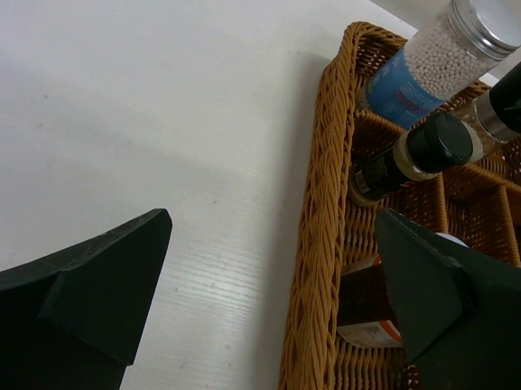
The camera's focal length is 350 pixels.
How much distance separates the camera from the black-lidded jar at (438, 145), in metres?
about 0.232 metres
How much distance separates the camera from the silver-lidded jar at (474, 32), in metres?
about 0.235 metres
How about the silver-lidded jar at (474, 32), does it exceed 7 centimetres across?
no
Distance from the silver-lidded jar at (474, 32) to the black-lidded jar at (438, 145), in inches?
about 3.2 inches
